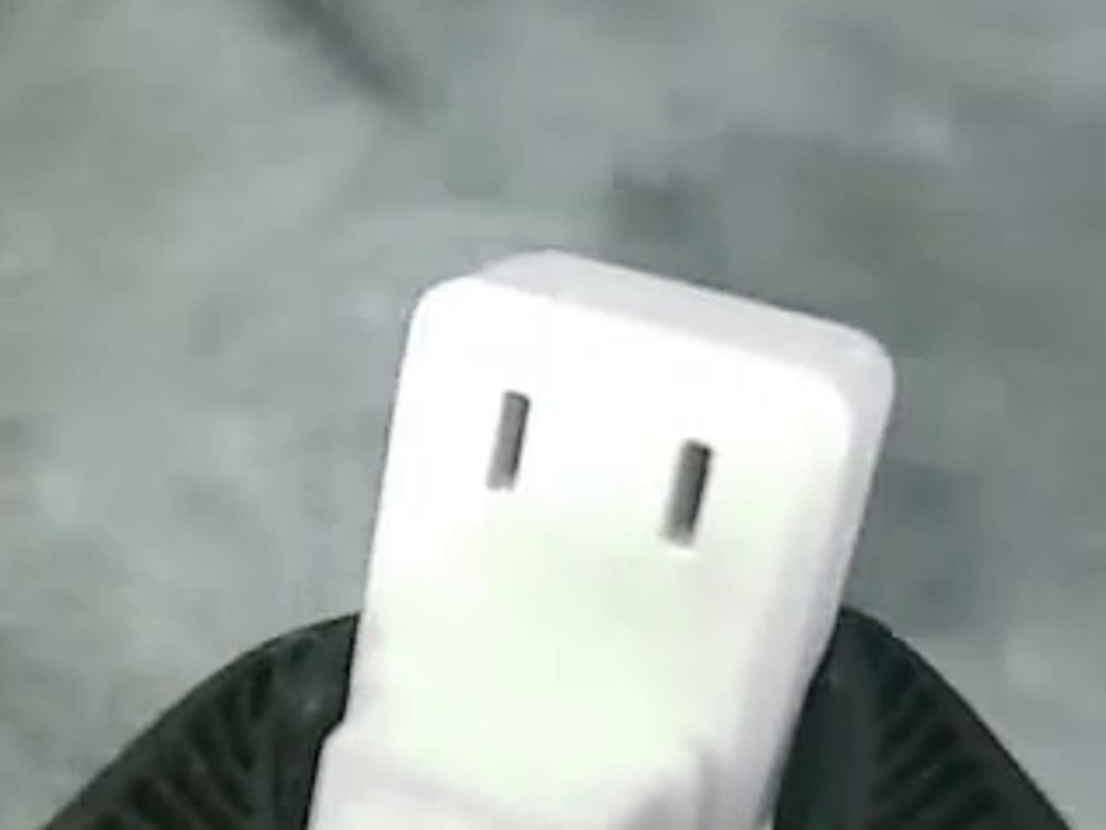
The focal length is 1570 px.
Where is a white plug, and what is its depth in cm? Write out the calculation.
Location: (631, 457)
Edge pixels: (359, 649), (768, 814)
Span in pixels = sqrt((768 - 359)^2 + (814 - 649)^2) = 441 px
True span: about 3.2 cm
Distance = focal length * true span / span in pixels = 1570 * 3.2 / 441 = 11.4 cm
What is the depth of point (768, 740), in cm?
11.2
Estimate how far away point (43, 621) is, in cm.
14.3
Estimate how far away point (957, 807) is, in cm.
10.3
